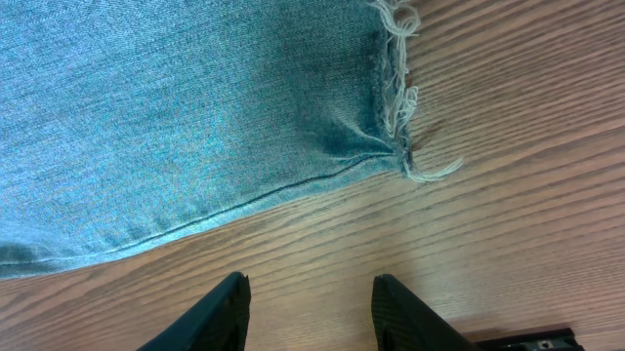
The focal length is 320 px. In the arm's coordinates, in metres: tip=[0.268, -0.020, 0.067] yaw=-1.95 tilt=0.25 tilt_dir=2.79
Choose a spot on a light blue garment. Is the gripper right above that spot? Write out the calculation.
Light blue garment: at (191, 107)
Spot straight below the gripper: (309, 152)
Error right in the picture ≈ -0.051 m
Error up in the picture ≈ 0.023 m
Picture right, in the arm's axes = (cos(yaw), sin(yaw)) = (cos(-1.95), sin(-1.95)) = (-0.370, -0.929)
Picture up, in the arm's axes = (-sin(yaw), cos(yaw)) = (0.929, -0.370)
Move = error right × picture right + error up × picture up = -0.051 × (-0.370, -0.929) + 0.023 × (0.929, -0.370) = (0.040, 0.039) m
New position = tip + move = (0.268, -0.020) + (0.040, 0.039) = (0.308, 0.019) m
Length of the move = √(0.040² + 0.039²) = 0.056 m
Lined up (within 0.02 m)? 0.056 ≥ 0.02, so no
